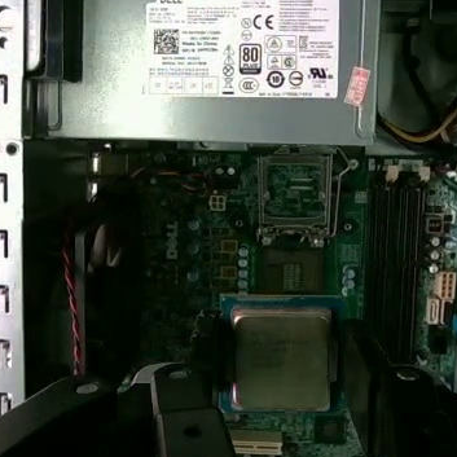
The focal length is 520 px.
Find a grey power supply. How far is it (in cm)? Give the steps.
Location: (110, 48)
Endpoints: (82, 40), (377, 46)
Span in the image = √((377 − 82)² + (46 − 40)²) = 295 px
Physical span ≈ 12.0 cm
Distance from the camera = focal length × physical span / span in the image = 520 × 12.0 / 295 = 21.2 cm
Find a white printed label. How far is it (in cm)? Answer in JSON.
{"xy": [249, 44], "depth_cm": 20.7}
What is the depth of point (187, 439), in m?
0.085
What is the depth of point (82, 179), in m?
0.301
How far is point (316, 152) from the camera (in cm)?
35.0
